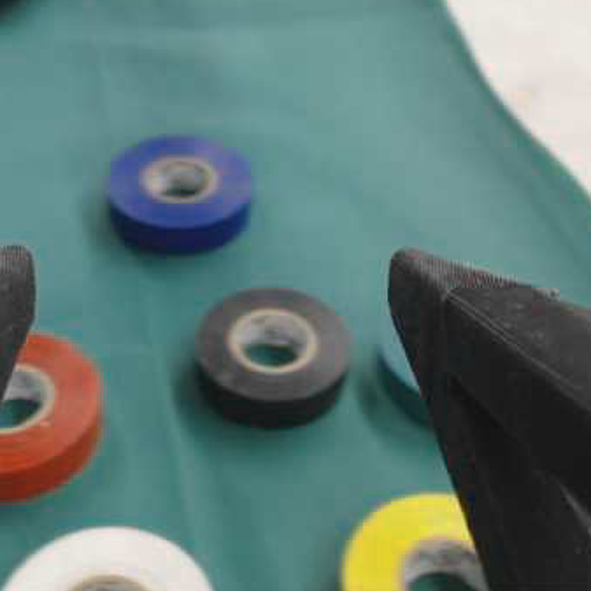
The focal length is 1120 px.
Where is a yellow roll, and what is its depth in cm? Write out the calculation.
Location: (416, 537)
Edges: (401, 499), (412, 580)
Size in the image = sqrt((412 - 401)^2 + (580 - 499)^2) = 82 px
True size: about 2.9 cm
Depth = focal length * true size / size in the image = 1120 * 2.9 / 82 = 39.6 cm
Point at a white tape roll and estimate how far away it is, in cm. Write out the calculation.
Location: (104, 565)
Edges: (21, 566), (197, 566)
Size in the image = 197 - 21 = 176 px
True size: about 6.2 cm
Depth = focal length * true size / size in the image = 1120 * 6.2 / 176 = 39.5 cm
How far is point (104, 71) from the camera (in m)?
0.67
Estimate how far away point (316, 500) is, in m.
0.44
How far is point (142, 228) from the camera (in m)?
0.54
